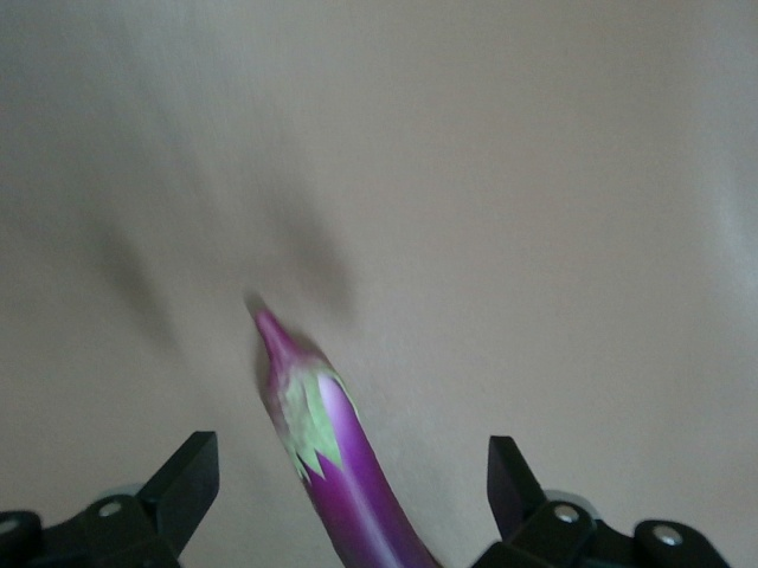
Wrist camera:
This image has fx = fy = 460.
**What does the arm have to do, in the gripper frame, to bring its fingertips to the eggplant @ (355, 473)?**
left: 2mm, down: 26mm, forward: 43mm

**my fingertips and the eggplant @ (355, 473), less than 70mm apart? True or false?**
true

